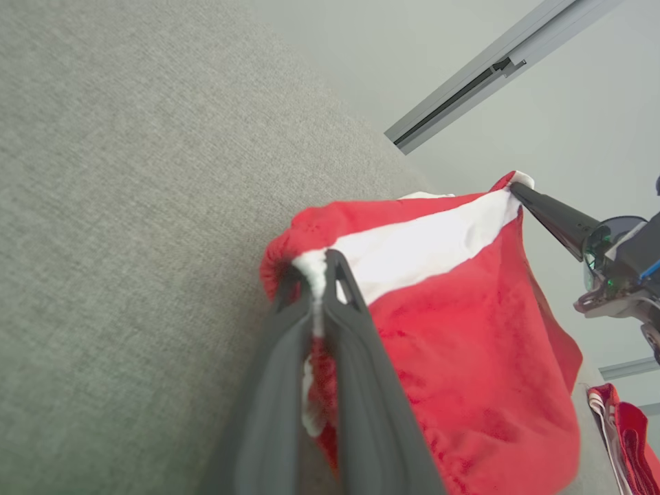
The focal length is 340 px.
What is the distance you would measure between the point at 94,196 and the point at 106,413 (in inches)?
2.68

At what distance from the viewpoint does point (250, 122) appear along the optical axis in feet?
0.599

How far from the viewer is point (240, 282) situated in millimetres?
133

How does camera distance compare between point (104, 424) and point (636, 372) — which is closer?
point (104, 424)

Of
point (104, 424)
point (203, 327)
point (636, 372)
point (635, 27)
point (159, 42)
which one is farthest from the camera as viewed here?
point (636, 372)

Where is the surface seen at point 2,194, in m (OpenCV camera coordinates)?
(-0.095, -0.015, 0.094)

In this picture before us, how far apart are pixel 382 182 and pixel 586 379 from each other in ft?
1.216

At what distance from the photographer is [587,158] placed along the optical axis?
24.44 inches

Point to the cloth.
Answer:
(458, 330)

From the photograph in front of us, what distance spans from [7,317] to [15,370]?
1.4 cm

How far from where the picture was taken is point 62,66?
0.122 m

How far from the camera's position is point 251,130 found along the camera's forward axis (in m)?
0.180

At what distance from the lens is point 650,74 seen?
1.671 ft

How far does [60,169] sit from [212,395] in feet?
0.293

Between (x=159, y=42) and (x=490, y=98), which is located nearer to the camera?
(x=159, y=42)

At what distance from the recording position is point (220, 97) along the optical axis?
17.6 centimetres

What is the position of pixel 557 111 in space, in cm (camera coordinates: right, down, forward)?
(39.6, -23.7, 57.4)

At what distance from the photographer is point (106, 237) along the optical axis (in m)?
0.108
